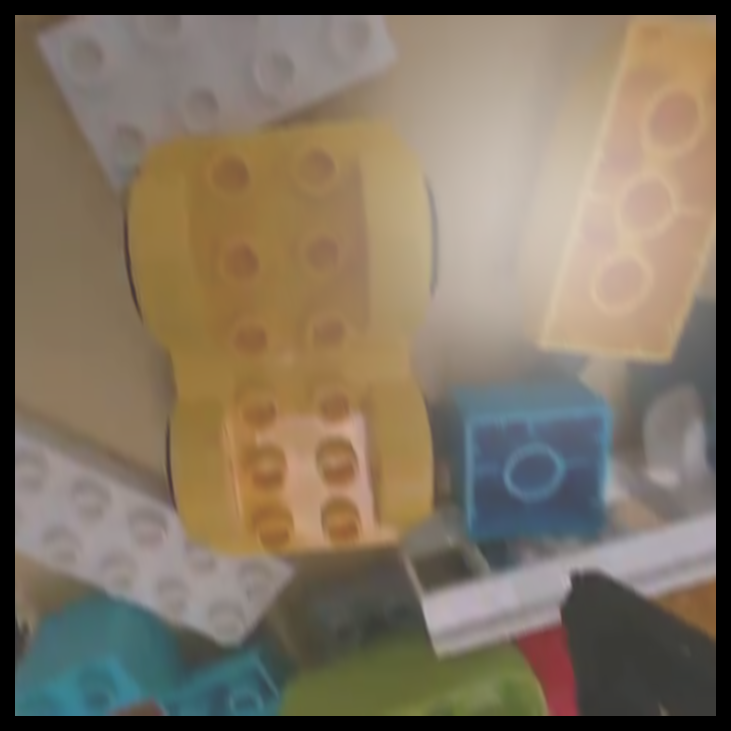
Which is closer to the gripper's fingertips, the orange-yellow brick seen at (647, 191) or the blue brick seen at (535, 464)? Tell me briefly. The blue brick is the nearer one.
